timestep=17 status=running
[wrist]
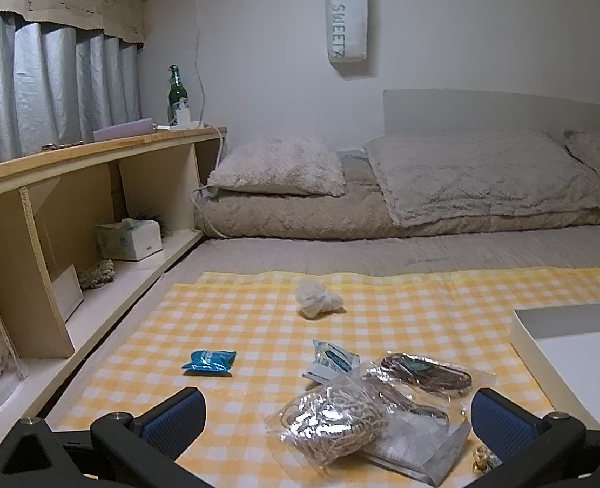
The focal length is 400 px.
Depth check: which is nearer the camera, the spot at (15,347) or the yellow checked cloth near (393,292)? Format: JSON {"estimate": "spot at (15,347)"}
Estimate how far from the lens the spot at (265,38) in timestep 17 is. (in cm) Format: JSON {"estimate_cm": 129}
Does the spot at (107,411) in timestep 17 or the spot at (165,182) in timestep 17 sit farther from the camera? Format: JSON {"estimate": "spot at (165,182) in timestep 17"}
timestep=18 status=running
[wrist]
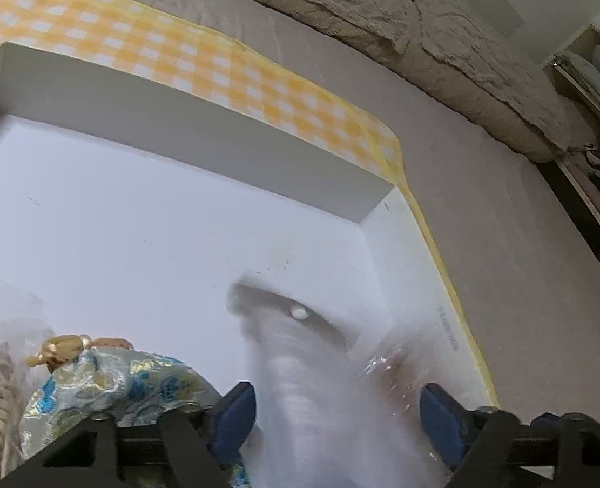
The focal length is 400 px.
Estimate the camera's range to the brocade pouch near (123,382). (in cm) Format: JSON {"estimate_cm": 10}
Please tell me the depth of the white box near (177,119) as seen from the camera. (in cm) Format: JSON {"estimate_cm": 24}
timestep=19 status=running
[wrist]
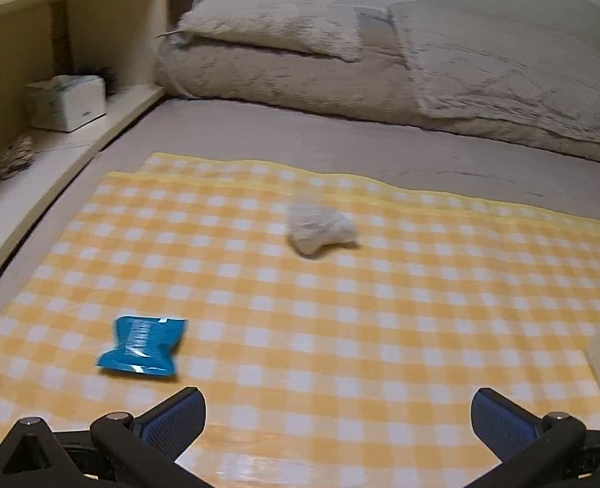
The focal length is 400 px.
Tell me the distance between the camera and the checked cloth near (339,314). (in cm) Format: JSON {"estimate_cm": 36}
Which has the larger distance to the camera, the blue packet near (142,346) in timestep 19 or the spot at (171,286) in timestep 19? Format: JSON {"estimate": "spot at (171,286) in timestep 19"}
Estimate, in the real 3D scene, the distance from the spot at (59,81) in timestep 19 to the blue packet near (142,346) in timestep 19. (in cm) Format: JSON {"estimate_cm": 54}
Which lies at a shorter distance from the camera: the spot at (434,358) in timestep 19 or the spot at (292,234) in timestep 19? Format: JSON {"estimate": "spot at (434,358) in timestep 19"}
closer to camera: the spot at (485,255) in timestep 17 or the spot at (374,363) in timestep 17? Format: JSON {"estimate": "spot at (374,363) in timestep 17"}
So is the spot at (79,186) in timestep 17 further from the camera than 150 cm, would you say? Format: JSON {"estimate": false}
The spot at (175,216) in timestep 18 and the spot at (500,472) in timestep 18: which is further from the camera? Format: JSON {"estimate": "spot at (175,216) in timestep 18"}
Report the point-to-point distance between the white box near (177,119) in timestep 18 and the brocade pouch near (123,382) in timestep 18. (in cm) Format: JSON {"estimate_cm": 19}
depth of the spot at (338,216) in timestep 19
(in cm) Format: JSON {"estimate_cm": 43}
